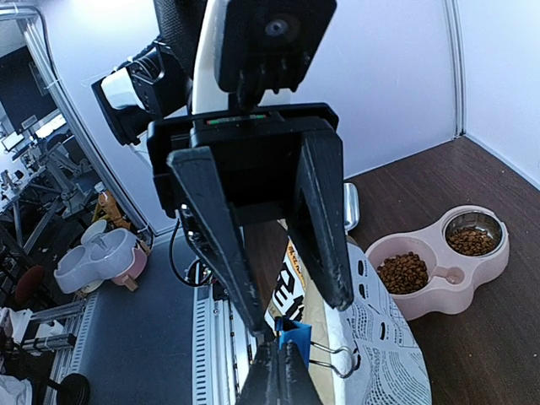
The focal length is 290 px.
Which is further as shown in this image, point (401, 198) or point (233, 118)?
point (401, 198)

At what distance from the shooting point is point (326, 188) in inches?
4.79

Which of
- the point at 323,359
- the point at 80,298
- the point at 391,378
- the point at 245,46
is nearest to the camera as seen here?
the point at 245,46

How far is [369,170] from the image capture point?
73.6 cm

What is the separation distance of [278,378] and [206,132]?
0.105 m

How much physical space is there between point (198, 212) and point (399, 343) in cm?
26.3

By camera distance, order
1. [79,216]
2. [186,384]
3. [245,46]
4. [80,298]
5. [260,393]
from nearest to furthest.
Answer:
1. [260,393]
2. [245,46]
3. [186,384]
4. [80,298]
5. [79,216]

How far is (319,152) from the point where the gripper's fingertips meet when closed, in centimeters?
8.6

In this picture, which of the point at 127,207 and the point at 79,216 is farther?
the point at 79,216

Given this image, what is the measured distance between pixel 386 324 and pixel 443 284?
18.6 centimetres

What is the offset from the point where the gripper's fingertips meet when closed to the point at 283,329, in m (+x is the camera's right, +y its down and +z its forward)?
(0.002, -0.004, 0.012)

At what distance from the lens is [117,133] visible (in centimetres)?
41.2

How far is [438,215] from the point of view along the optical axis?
538 millimetres

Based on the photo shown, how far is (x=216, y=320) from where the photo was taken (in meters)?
0.520

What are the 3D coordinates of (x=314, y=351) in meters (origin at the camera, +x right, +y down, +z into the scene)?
(0.027, 0.104, 0.178)

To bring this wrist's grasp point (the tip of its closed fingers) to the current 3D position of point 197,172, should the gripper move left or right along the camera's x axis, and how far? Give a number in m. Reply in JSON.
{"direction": "left", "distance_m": 0.033}

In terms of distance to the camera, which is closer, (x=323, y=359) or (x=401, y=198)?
(x=323, y=359)

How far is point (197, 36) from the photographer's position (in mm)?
156

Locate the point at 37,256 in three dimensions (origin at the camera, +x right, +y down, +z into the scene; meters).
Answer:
(-3.017, 0.721, 2.733)

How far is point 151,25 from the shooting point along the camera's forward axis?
516 mm

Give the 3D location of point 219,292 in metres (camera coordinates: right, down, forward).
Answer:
(-0.113, 0.190, 0.566)

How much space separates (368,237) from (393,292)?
0.155m

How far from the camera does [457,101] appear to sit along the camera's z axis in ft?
2.315

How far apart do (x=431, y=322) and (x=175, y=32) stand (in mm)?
490

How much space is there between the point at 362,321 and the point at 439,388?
227 millimetres

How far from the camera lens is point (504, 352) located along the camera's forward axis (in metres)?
0.288

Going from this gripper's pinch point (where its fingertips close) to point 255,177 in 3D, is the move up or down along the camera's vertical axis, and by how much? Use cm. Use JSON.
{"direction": "up", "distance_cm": 6.6}
